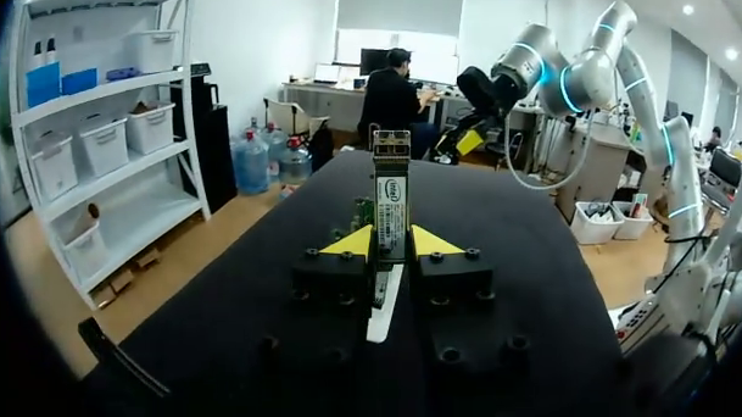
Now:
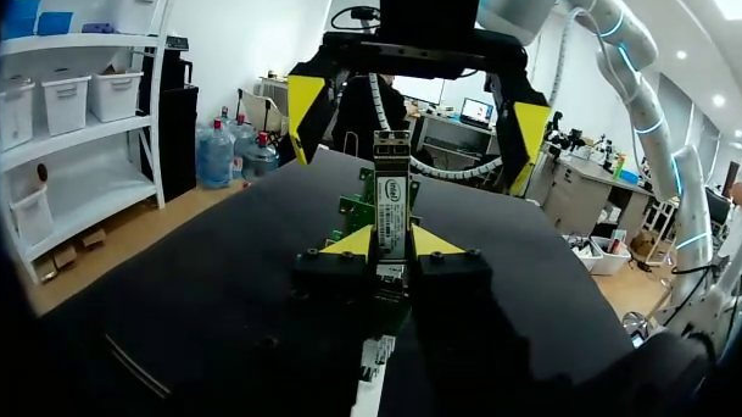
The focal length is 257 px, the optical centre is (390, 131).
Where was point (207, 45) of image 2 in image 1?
[228, 65]
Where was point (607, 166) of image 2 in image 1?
[626, 129]
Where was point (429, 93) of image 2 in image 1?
[446, 74]
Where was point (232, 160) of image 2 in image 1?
[268, 166]
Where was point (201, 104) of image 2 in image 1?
[231, 119]
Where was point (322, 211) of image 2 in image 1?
[352, 203]
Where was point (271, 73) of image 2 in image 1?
[292, 78]
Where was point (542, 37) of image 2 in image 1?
[549, 4]
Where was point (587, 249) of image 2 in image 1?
[609, 214]
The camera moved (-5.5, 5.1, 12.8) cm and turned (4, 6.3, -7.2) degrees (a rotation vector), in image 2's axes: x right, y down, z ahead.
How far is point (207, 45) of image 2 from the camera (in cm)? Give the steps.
In image 1: (228, 65)
Lens distortion: too large to triangulate
Depth by eye ~ 161.5 cm
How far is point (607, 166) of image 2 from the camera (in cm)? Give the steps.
In image 1: (626, 129)
Lens distortion: too large to triangulate
Depth by eye ~ 218.9 cm
